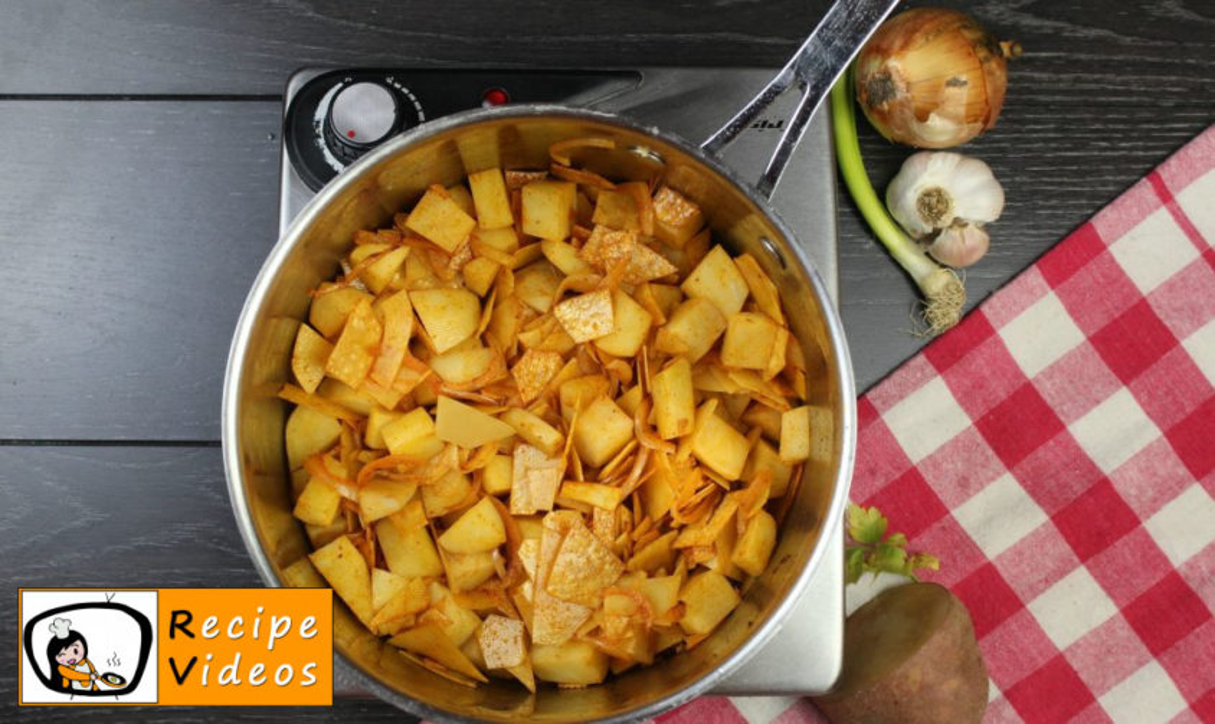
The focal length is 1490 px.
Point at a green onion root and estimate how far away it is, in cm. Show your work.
Position in the image: (886, 228)
Opposite edges: (831, 89), (949, 326)
Apparent span = sqrt((949 - 831)^2 + (326 - 89)^2) = 265 px
Real span: about 12.7 cm
Distance = focal length * real span / apparent span = 1490 * 12.7 / 265 = 71.4 cm
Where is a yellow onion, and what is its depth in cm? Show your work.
Position in the image: (932, 78)
Opposite edges: (857, 88), (1018, 53)
Apparent span = sqrt((1018 - 857)^2 + (88 - 53)^2) = 165 px
Real span: about 7.6 cm
Distance = focal length * real span / apparent span = 1490 * 7.6 / 165 = 68.6 cm
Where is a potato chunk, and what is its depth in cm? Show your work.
Position in the image: (347, 575)
Opposite edges: (330, 543), (370, 621)
Apparent span = sqrt((370 - 330)^2 + (621 - 543)^2) = 88 px
Real span: about 3.6 cm
Distance = focal length * real span / apparent span = 1490 * 3.6 / 88 = 61.0 cm
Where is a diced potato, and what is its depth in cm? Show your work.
Position in the image: (436, 649)
Opposite edges: (400, 632), (488, 680)
Apparent span = sqrt((488 - 400)^2 + (680 - 632)^2) = 100 px
Real span: about 4.1 cm
Distance = focal length * real span / apparent span = 1490 * 4.1 / 100 = 61.1 cm
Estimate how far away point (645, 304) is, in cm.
62.8
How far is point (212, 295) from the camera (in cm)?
72.9
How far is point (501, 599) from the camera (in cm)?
62.0
